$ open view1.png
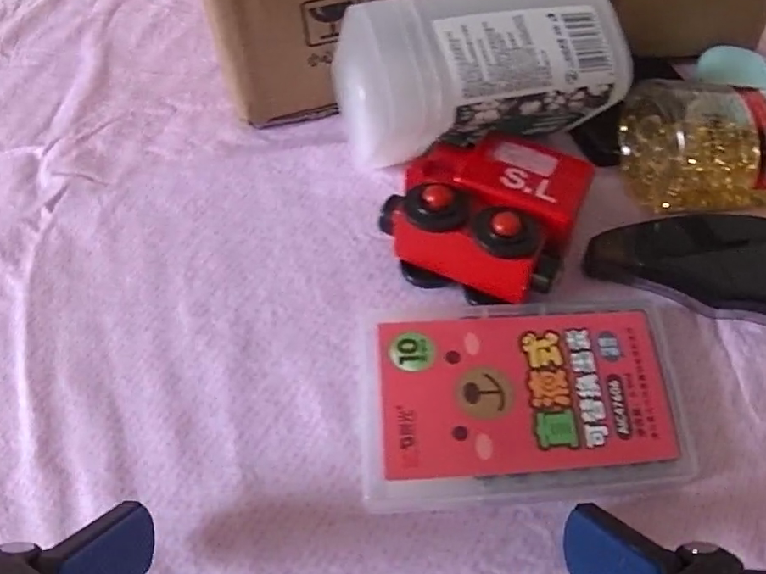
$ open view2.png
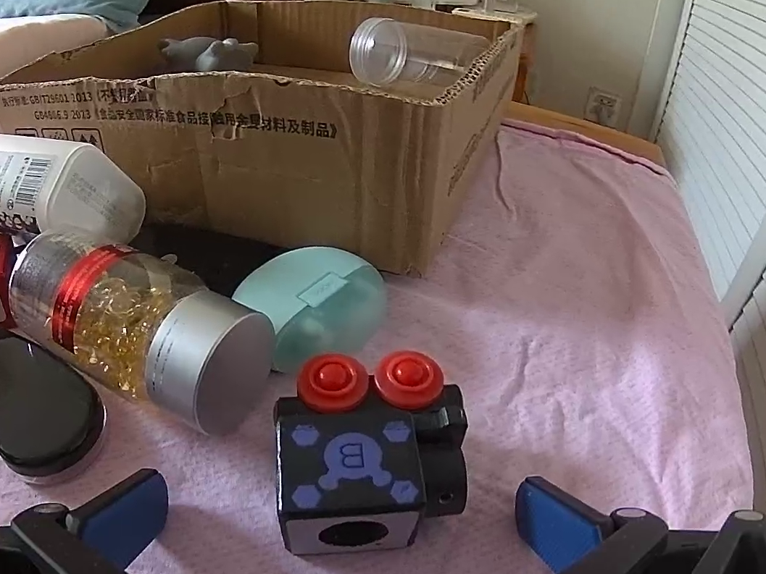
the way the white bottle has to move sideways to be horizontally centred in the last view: right.
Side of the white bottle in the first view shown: right.
